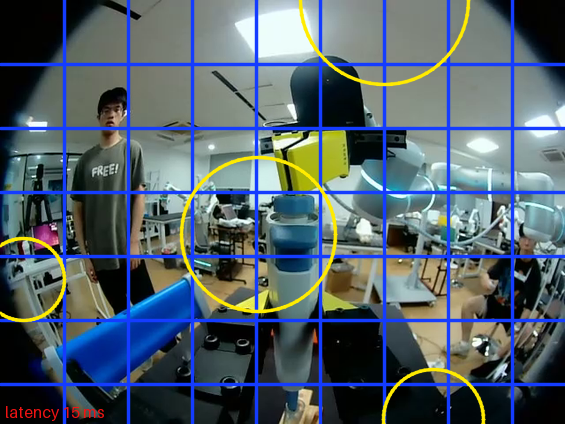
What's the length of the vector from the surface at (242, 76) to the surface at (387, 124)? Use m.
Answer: 2.62m
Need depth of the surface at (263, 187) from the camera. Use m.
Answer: 5.57m
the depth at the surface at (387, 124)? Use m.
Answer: 2.83m
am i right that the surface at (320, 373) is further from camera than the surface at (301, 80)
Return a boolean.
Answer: true
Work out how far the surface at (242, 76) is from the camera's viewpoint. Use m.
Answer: 1.71m
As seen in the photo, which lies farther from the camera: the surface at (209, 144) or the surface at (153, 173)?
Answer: the surface at (209, 144)
